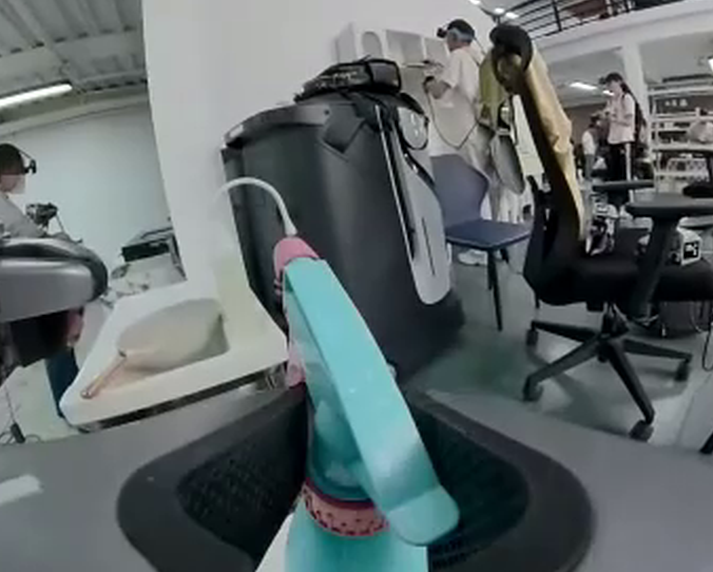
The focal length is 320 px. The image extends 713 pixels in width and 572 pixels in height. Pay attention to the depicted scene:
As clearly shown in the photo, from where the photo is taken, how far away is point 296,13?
5.740 feet

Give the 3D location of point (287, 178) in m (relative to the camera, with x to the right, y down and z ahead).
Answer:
(-0.224, -0.343, 0.975)

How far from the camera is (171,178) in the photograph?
1.09 m

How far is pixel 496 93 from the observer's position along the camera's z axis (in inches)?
35.91

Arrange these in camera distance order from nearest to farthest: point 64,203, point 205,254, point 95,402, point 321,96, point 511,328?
1. point 95,402
2. point 321,96
3. point 205,254
4. point 511,328
5. point 64,203

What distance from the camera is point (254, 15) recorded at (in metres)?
1.60

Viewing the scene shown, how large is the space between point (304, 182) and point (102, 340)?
2.480 feet

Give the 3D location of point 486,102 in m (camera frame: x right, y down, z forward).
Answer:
(0.473, -0.645, 0.975)

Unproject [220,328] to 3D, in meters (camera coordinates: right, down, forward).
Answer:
(-0.368, 0.121, 0.838)

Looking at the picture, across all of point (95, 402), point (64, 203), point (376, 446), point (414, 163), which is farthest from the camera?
point (64, 203)

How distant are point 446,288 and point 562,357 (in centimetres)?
52.6

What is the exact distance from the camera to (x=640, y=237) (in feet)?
2.72

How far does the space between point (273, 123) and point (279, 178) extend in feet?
0.66

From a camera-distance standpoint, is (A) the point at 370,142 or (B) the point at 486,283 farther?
(B) the point at 486,283

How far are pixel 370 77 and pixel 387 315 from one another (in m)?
0.83

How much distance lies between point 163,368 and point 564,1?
7381 millimetres

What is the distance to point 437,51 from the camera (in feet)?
7.40

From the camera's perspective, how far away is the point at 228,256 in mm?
650

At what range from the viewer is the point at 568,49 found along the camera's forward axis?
383.4cm

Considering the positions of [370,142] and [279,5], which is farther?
[279,5]

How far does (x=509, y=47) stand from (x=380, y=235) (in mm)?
732

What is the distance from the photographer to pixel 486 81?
0.92 metres

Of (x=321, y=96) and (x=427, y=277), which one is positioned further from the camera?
(x=427, y=277)
